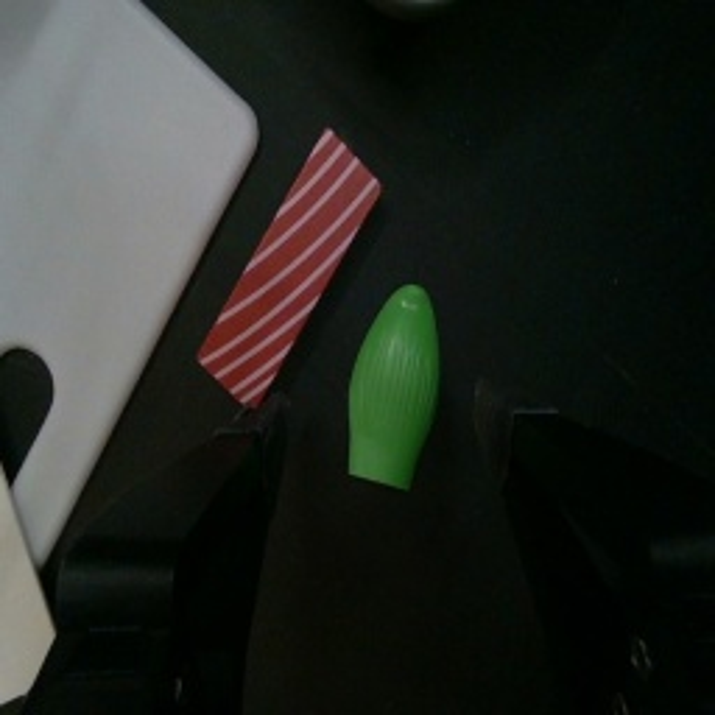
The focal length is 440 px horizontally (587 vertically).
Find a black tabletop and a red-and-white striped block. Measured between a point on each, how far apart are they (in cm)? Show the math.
Black tabletop: pixel (587, 168), depth ~ 16.9 cm
Red-and-white striped block: pixel (294, 266), depth ~ 15.8 cm
Offset across the image ~ 11.6 cm
Depth offset = 16.9 - 15.8 = 1.1 cm
Distance = sqrt(offset across the image**2 + depth offset**2) = sqrt(11.6**2 + 1.1**2) = 11.7 cm
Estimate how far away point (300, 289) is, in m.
0.16
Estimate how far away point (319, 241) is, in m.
0.16
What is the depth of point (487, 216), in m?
0.17
